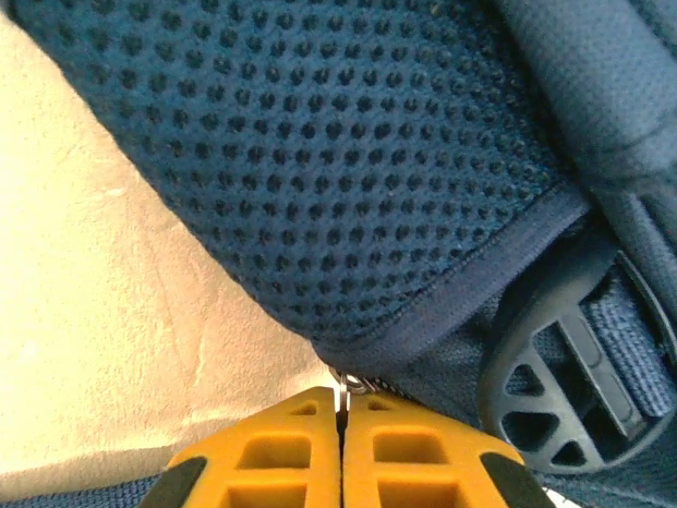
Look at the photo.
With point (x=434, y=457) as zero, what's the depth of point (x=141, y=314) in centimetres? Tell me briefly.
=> Just about 3 cm.
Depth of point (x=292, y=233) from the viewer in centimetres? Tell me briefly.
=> Approximately 6 cm.
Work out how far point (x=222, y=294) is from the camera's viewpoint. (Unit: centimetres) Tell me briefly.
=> It's 10 cm away.
